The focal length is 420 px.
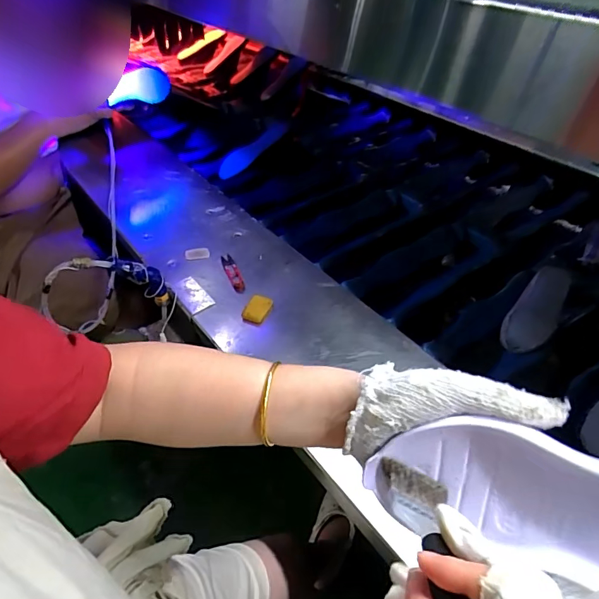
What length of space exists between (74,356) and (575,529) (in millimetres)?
323

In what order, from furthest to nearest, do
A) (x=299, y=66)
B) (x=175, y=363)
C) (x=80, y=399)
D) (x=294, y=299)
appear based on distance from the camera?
(x=299, y=66) > (x=294, y=299) > (x=175, y=363) > (x=80, y=399)

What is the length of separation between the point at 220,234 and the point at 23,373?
0.60m

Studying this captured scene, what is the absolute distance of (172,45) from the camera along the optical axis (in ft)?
5.88

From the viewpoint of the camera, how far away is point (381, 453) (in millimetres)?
279

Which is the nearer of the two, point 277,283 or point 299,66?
point 277,283

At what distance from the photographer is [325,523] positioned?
1.06 meters

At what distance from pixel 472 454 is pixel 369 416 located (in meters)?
0.07

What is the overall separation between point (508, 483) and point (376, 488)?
0.263ft

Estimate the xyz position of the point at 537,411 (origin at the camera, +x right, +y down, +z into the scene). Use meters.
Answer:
(0.142, 0.067, 0.253)

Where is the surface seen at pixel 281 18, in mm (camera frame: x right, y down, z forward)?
(-28, -433, 652)

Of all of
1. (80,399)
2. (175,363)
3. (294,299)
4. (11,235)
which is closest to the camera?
(80,399)

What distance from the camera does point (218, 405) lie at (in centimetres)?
30.3

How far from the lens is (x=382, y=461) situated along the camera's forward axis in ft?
0.92

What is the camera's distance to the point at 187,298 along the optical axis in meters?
0.71

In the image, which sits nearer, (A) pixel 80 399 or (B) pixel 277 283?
(A) pixel 80 399

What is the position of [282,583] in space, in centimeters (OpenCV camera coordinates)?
(-2.5, 41.6, 62.0)

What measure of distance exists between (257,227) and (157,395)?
612mm

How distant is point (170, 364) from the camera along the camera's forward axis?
0.31 m

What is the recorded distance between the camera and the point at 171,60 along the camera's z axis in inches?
74.52

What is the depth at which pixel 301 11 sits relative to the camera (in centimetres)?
63.1

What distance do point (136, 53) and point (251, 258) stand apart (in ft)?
5.43

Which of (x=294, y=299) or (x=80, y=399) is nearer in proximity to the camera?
(x=80, y=399)
